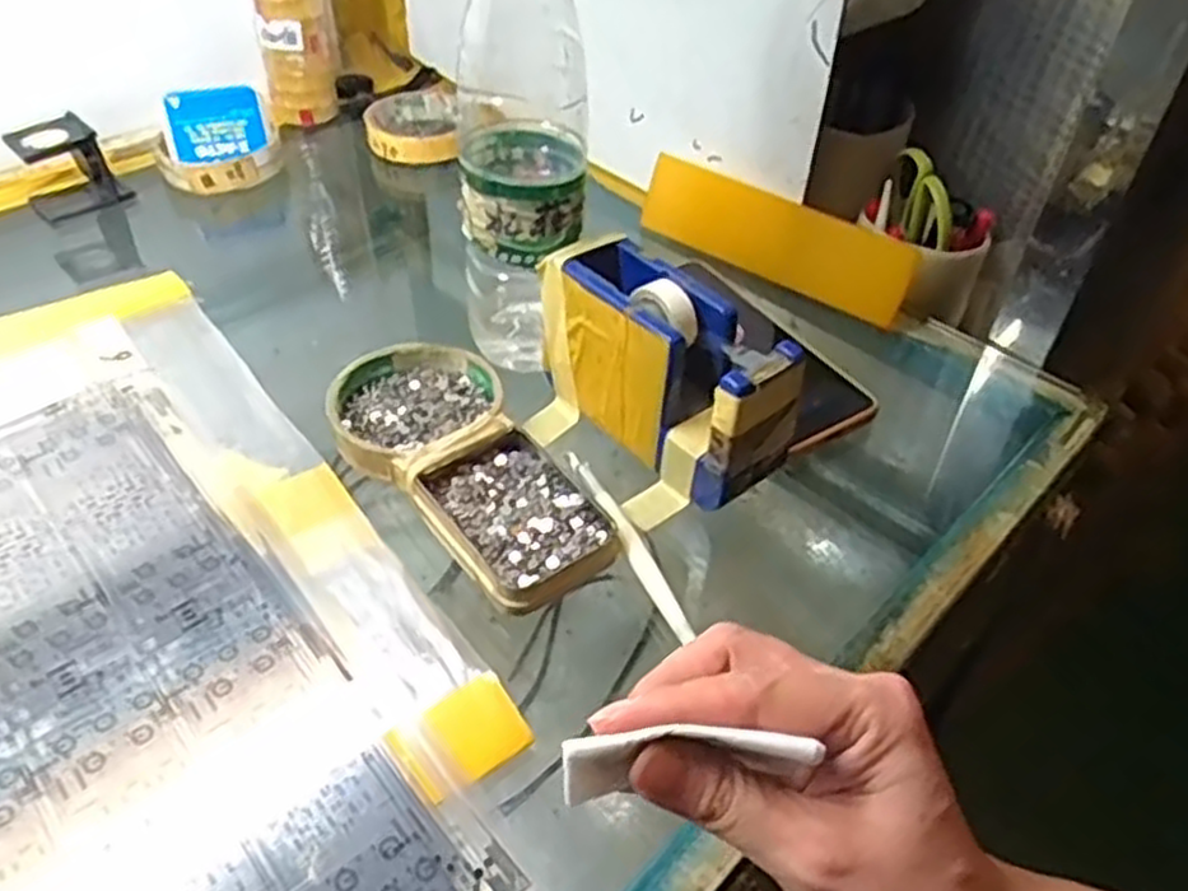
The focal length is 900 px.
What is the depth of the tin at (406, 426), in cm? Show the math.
Edges: (338, 450), (483, 359)
True size ≈ 8.4 cm
Apparent size = √((483 − 338)² + (450 − 359)²) = 171 px
Distance from the camera = focal length × true size ÷ apparent size = 900 × 8.4 ÷ 171 = 44.2 cm
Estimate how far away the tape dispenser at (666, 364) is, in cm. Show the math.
Edges: (646, 255), (646, 530)
True size ≈ 13.2 cm
Apparent size = 530 − 255 = 275 px
Distance from the camera = focal length × true size ÷ apparent size = 900 × 13.2 ÷ 275 = 43.2 cm
